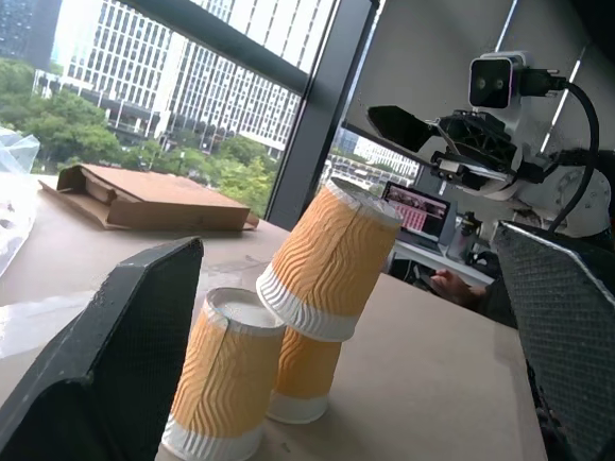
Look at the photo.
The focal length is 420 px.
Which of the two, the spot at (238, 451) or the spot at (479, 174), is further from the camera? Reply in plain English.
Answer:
The farther one is the spot at (479, 174).
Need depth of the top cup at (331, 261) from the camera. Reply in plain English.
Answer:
About 26.8 cm.
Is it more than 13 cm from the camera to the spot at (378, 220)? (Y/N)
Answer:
Y.
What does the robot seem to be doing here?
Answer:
It seems to be stacking upside-down paper cups on the table.
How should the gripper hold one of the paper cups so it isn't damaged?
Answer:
Grip it gently around the sides so the paper doesn't get crushed.
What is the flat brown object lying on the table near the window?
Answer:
A cardboard box
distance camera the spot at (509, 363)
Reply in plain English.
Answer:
Its depth is about 56.1 cm.
